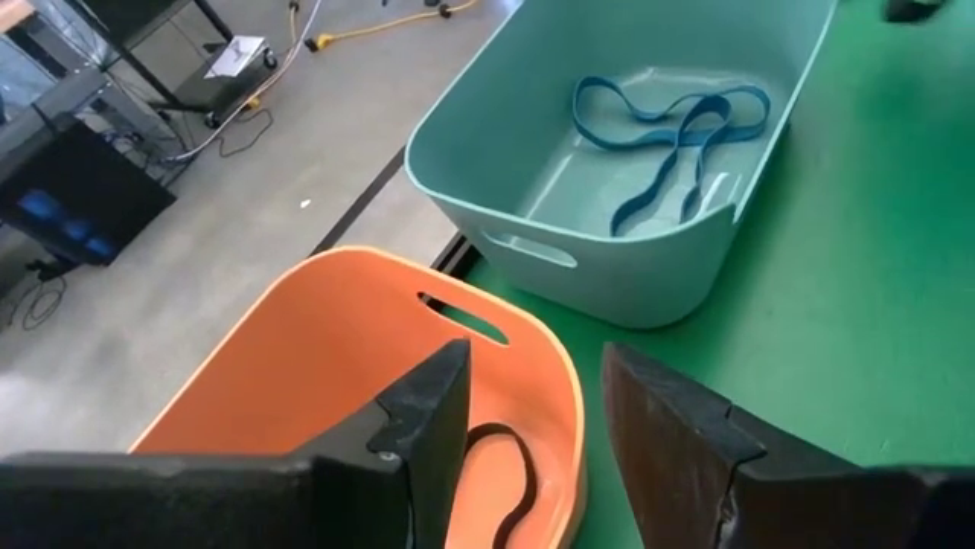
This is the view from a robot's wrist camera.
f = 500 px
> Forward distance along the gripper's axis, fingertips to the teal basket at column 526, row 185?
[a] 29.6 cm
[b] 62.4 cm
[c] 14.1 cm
a
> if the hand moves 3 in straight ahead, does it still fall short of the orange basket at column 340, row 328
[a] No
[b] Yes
b
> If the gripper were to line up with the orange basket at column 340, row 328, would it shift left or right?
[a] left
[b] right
a
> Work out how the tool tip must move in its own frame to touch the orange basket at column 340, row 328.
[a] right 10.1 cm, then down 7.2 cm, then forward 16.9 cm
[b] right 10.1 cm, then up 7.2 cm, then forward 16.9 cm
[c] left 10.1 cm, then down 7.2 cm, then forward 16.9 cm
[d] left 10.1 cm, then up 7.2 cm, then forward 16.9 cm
c
